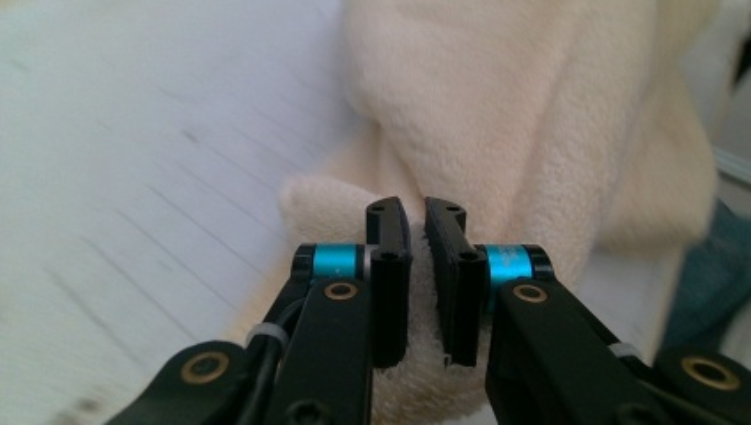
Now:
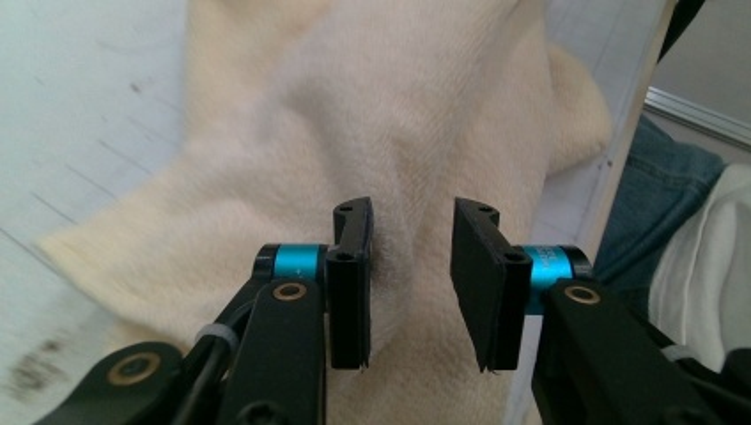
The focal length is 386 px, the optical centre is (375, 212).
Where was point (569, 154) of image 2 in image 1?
[630, 235]
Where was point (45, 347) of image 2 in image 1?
[81, 408]
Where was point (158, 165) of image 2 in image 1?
[207, 217]
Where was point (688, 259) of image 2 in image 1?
out of view
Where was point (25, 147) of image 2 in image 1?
[82, 190]
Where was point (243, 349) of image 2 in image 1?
on the gripper
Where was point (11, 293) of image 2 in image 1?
[54, 343]
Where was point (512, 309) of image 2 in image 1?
on the gripper
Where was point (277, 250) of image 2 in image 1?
on the gripper
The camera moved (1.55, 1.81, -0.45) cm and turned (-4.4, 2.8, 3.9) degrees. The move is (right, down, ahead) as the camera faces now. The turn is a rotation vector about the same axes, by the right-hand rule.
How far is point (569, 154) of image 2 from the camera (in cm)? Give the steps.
Match in image 1: (630, 235)
Lens distortion: small
Corrected for the turn = (630, 235) rotated by (4.4, -2.8, -3.9) degrees = (604, 189)
Shift in x = 604 − 569 = 35 px
Pixels from centre = 604 − 375 = 229 px
Depth = (focal length × move right − pixels from centre × move ahead) / shift = (386 × 1.55 − 229 × (-0.45)) / 35 = (598.3 − (-103.05)) / 35 = 701.35 / 35 = 20.0 cm
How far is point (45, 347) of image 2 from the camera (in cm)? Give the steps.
Match in image 1: (81, 408)
Lens distortion: small
Corrected for the turn = (81, 408) rotated by (4.4, -2.8, -3.9) degrees = (75, 398)
Shift in y = 398 − 347 = 51 px
Pixels from centre = 398 − 212 = 186 px
Depth = (focal length × move down − pixels from centre × move ahead) / shift = (386 × 1.81 − 186 × (-0.45)) / 51 = (698.66 − (-83.7)) / 51 = 782.36 / 51 = 15.3 cm
